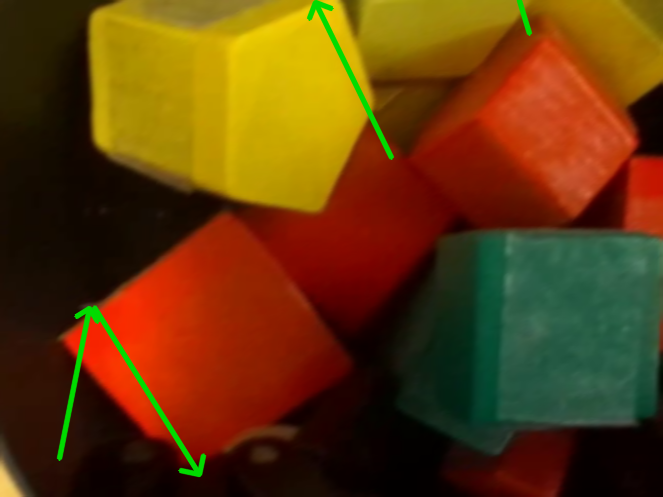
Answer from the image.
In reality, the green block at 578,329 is 3.8cm wide.
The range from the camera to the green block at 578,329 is 11.9cm.
